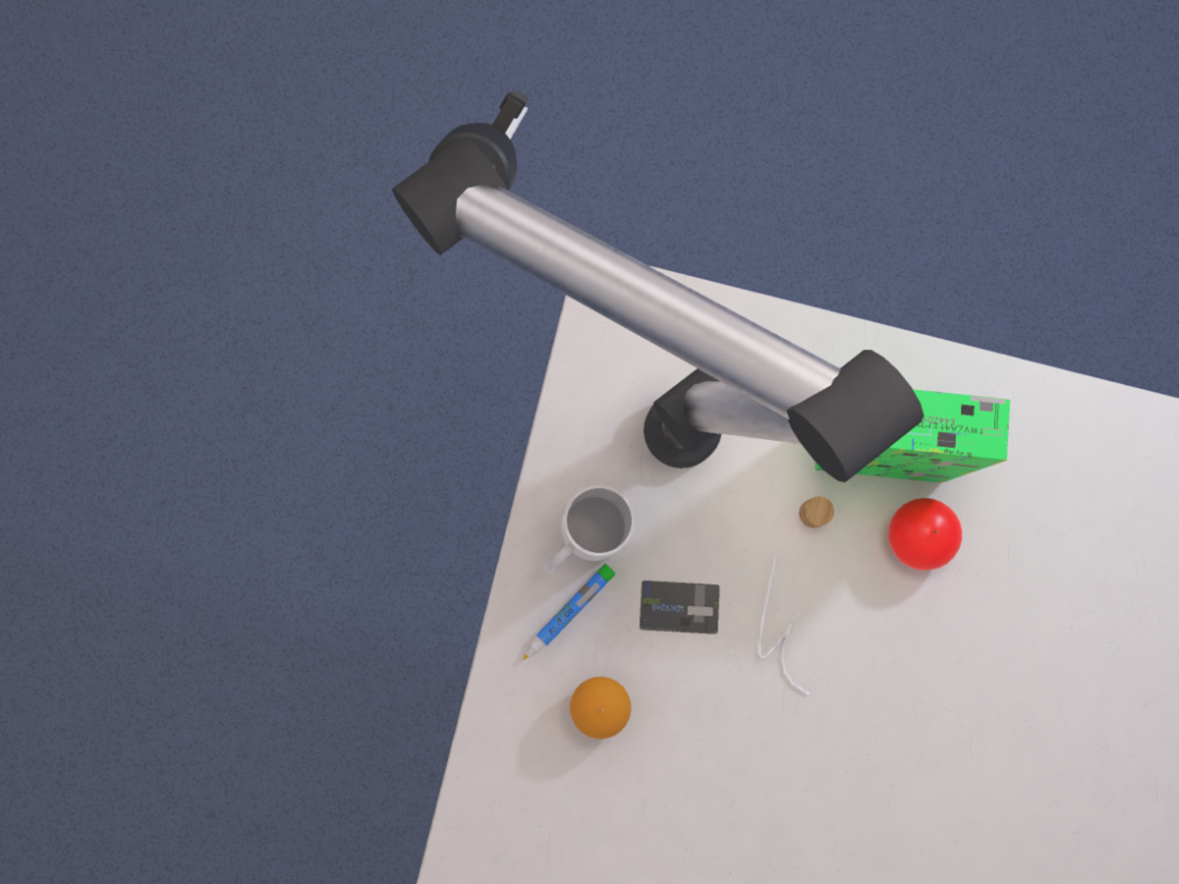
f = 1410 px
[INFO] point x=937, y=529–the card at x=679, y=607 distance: 0.29 m
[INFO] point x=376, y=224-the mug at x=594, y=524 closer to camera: The mug at x=594, y=524
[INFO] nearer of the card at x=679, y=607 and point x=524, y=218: Point x=524, y=218
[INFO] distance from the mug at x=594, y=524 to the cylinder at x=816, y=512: 0.24 m
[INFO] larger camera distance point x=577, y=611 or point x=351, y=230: Point x=351, y=230
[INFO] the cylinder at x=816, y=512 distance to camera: 1.52 m
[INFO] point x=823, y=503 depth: 1.52 m
